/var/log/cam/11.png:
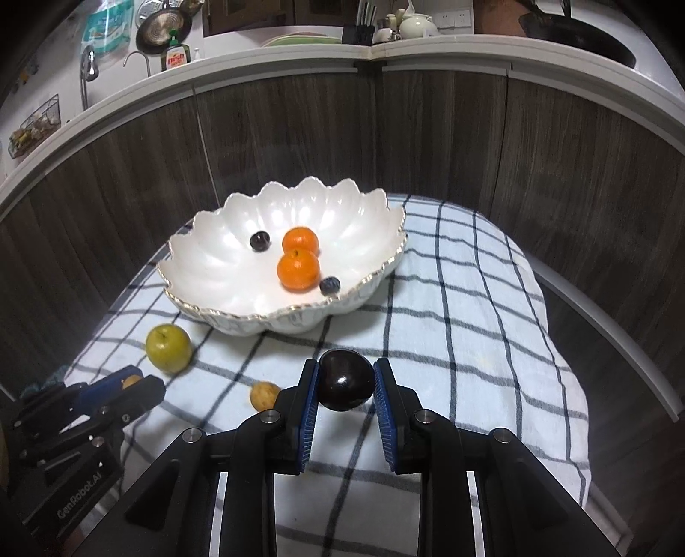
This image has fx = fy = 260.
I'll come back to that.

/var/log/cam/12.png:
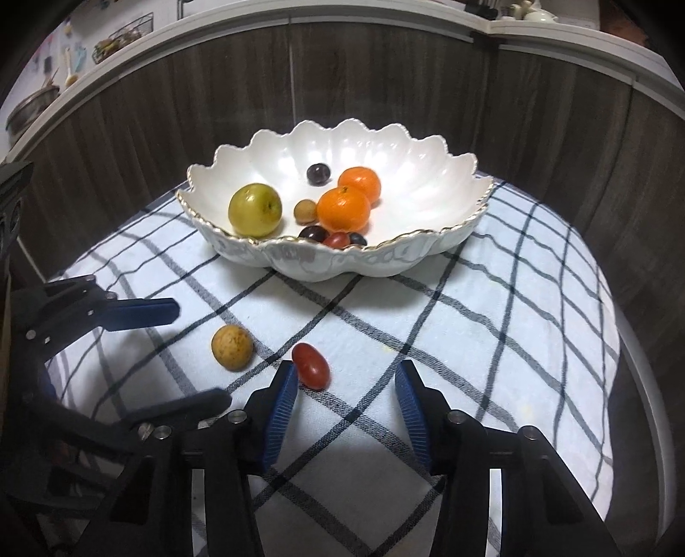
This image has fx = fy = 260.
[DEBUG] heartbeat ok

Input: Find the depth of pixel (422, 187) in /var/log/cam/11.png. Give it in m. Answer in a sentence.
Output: The distance between the lens and pixel (422, 187) in /var/log/cam/11.png is 0.577 m.
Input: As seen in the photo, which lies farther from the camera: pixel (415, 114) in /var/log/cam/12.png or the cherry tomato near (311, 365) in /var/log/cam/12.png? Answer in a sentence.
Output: As for pixel (415, 114) in /var/log/cam/12.png and the cherry tomato near (311, 365) in /var/log/cam/12.png, the farther away is pixel (415, 114) in /var/log/cam/12.png.
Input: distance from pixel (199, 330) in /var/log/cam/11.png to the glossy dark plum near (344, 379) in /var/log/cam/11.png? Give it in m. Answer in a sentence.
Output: As the crow flies, pixel (199, 330) in /var/log/cam/11.png to the glossy dark plum near (344, 379) in /var/log/cam/11.png is 0.220 m.
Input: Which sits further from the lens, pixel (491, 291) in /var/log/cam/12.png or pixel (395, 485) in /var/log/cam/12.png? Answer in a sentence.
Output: Comparing pixel (395, 485) in /var/log/cam/12.png with pixel (491, 291) in /var/log/cam/12.png, the object at greater depth is pixel (491, 291) in /var/log/cam/12.png.
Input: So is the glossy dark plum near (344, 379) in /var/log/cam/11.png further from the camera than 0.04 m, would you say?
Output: Yes.
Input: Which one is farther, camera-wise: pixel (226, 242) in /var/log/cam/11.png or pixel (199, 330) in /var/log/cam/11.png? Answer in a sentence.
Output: Of pixel (226, 242) in /var/log/cam/11.png and pixel (199, 330) in /var/log/cam/11.png, the more remote from the camera is pixel (226, 242) in /var/log/cam/11.png.
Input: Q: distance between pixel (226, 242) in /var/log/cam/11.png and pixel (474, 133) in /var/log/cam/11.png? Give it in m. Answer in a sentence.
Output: Taking depth into account, pixel (226, 242) in /var/log/cam/11.png and pixel (474, 133) in /var/log/cam/11.png are 0.472 m apart.
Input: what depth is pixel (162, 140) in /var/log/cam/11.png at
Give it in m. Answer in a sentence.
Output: From where the picture was taken, pixel (162, 140) in /var/log/cam/11.png is about 0.376 m away.
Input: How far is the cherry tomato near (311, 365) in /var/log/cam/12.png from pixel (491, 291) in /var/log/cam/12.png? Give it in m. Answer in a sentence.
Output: The segment joining the cherry tomato near (311, 365) in /var/log/cam/12.png and pixel (491, 291) in /var/log/cam/12.png has a length of 0.149 m.
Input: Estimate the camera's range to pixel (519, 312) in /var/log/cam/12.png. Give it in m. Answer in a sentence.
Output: Pixel (519, 312) in /var/log/cam/12.png sits 0.172 m from the camera.
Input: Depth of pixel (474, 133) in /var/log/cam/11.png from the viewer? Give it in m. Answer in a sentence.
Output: Pixel (474, 133) in /var/log/cam/11.png appears at a camera distance of 0.383 m.
